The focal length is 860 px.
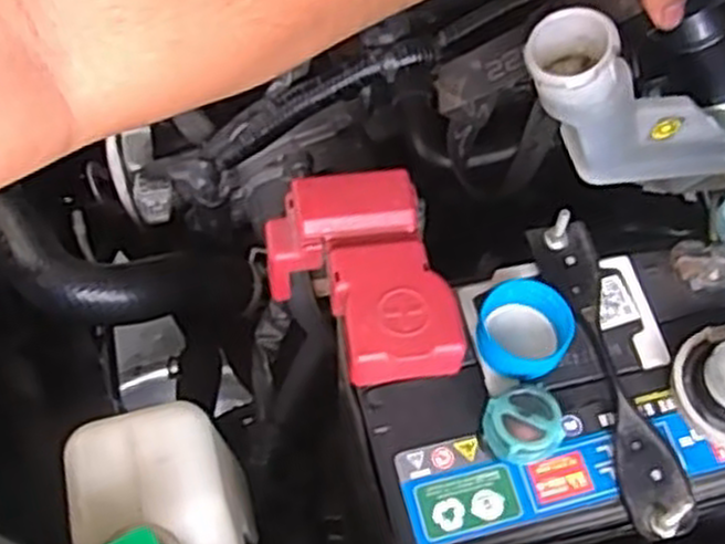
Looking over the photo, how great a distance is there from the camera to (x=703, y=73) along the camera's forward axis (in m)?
0.473

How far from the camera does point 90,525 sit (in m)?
0.386

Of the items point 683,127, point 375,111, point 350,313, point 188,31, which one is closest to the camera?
point 188,31

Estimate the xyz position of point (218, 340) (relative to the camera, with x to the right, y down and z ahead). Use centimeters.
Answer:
(-11.8, 5.6, 71.3)

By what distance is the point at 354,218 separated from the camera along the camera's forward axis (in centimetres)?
37.8

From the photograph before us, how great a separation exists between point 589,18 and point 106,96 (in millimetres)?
217

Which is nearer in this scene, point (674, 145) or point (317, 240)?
point (317, 240)

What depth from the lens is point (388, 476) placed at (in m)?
0.359

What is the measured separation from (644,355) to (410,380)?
109 mm

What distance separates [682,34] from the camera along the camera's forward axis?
0.464 m

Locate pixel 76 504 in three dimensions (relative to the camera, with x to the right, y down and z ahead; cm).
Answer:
(-12.6, 10.3, 38.9)

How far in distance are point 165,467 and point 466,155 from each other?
27.0 centimetres

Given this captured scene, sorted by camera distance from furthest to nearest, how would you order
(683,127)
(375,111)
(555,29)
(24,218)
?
(375,111) > (24,218) > (683,127) > (555,29)

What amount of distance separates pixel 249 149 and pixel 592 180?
211mm

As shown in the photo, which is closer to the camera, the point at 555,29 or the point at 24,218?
the point at 555,29

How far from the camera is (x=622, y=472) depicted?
0.355 metres

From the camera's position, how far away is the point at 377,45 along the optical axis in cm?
50.6

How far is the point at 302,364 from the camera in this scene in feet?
1.652

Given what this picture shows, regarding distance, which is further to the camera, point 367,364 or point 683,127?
point 683,127

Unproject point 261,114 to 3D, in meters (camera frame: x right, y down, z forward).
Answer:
(-0.060, -0.095, 0.522)

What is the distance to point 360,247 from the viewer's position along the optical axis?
0.372 m

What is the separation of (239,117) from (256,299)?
0.124 metres

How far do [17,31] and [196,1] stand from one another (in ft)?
0.206
